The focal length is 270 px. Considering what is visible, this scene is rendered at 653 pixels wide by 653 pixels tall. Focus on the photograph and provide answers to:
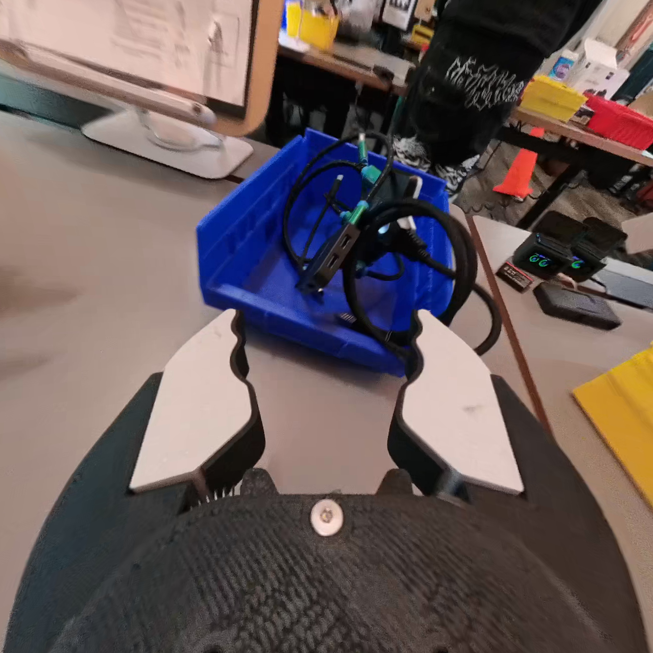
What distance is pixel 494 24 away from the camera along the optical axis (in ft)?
2.81

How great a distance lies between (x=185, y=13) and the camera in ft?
1.01

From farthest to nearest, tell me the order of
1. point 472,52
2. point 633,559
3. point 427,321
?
point 472,52, point 633,559, point 427,321

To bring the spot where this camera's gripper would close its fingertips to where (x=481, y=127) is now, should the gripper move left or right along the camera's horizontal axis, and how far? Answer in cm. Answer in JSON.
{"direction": "right", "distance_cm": 62.3}

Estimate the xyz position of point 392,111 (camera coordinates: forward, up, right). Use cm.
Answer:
(147.3, 115.9, 35.6)

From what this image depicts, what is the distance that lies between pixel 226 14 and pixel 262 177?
0.20 m

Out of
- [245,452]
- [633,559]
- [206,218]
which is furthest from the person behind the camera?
[633,559]

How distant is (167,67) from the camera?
1.055ft

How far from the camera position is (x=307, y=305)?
1.059ft

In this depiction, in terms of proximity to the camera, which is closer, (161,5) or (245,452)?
(245,452)

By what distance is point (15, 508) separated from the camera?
0.17 metres

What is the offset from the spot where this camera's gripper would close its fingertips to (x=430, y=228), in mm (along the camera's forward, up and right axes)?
(198, 115, 130)

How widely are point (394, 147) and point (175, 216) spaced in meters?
1.24

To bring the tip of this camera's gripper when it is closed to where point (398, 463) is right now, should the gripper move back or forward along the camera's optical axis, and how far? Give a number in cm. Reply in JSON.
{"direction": "back", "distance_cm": 6.7}

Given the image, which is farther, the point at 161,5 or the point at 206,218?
the point at 161,5

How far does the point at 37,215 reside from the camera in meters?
0.31

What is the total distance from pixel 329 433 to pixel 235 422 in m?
0.19

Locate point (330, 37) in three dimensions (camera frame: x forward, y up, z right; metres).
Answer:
(1.301, 1.371, 0.019)

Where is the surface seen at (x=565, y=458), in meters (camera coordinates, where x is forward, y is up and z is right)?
(0.064, -0.031, 0.056)

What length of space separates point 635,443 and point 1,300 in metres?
0.63

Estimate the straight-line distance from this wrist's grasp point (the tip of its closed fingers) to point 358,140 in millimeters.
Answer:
268

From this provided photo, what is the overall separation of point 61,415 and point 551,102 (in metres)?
2.04

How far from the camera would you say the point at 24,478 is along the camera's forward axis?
17.9 centimetres

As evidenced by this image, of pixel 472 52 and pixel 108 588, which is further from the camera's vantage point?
pixel 472 52

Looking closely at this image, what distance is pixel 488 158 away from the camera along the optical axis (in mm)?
3297

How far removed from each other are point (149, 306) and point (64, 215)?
175mm

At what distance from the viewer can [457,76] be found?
976mm
